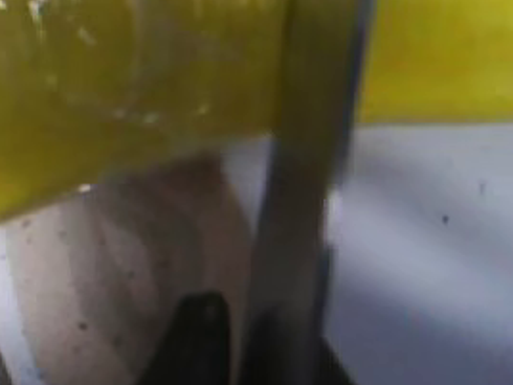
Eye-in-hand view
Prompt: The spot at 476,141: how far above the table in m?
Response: 0.000 m

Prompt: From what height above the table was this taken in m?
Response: 0.139 m

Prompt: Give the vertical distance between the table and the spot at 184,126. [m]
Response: 0.026 m

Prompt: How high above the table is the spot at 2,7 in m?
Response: 0.023 m

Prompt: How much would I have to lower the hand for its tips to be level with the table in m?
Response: 0.024 m

